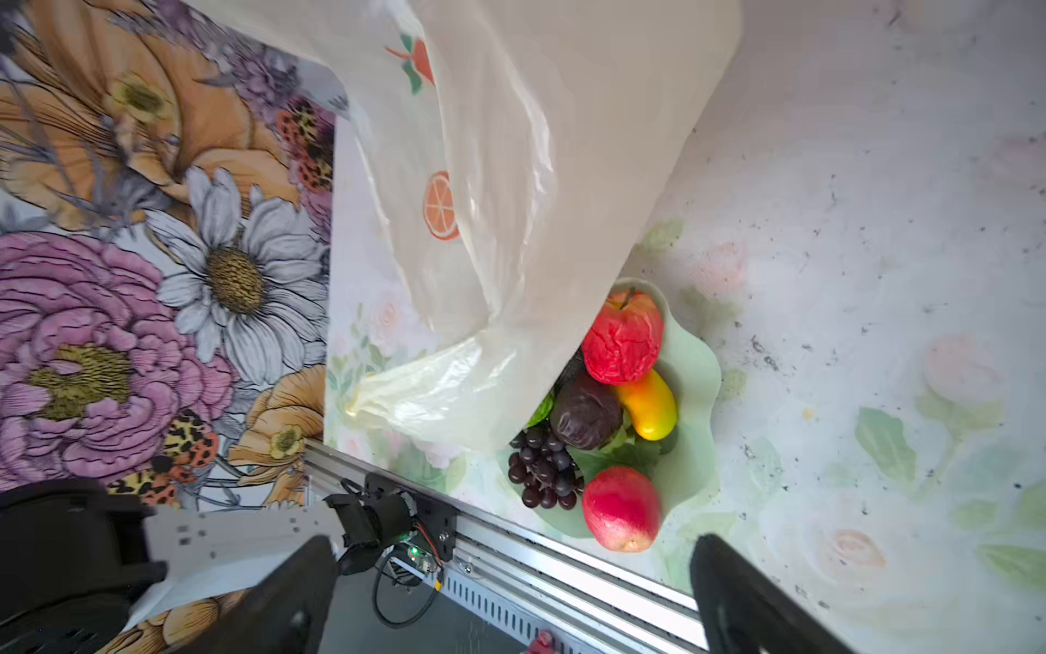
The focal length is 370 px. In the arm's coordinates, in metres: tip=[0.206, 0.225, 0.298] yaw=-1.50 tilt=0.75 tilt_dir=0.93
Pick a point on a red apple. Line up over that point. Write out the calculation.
Red apple: at (619, 498)
Going straight down, the gripper lands at: (684, 408)
Offset right in the image ≈ -0.036 m
Offset up in the image ≈ -0.059 m
Image right, in the arm's axes = (cos(yaw), sin(yaw)) = (cos(-1.50), sin(-1.50)) = (0.071, -0.997)
Image up, in the arm's axes = (-sin(yaw), cos(yaw)) = (0.997, 0.071)
Move = offset right · image right + offset up · image up = -0.036 · (0.071, -0.997) + (-0.059) · (0.997, 0.071) = (-0.061, 0.032) m
New position = tip + move = (0.206, 0.225) + (-0.061, 0.032) = (0.145, 0.257) m
Length of the move = √((-0.061)² + 0.032²) = 0.069 m
Already lined up (within 0.02 m)? 0.069 ≥ 0.02, so no
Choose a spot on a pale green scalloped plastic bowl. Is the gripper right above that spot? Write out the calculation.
Pale green scalloped plastic bowl: at (684, 480)
Going straight down, the gripper lands at: (684, 408)
Offset right in the image ≈ 0.002 m
Offset up in the image ≈ -0.052 m
Image right, in the arm's axes = (cos(yaw), sin(yaw)) = (cos(-1.50), sin(-1.50)) = (0.071, -0.997)
Image up, in the arm's axes = (-sin(yaw), cos(yaw)) = (0.997, 0.071)
Move = offset right · image right + offset up · image up = 0.002 · (0.071, -0.997) + (-0.052) · (0.997, 0.071) = (-0.052, -0.006) m
New position = tip + move = (0.206, 0.225) + (-0.052, -0.006) = (0.154, 0.219) m
Length of the move = √((-0.052)² + (-0.006)²) = 0.052 m
Lined up (within 0.02 m)? 0.052 ≥ 0.02, so no
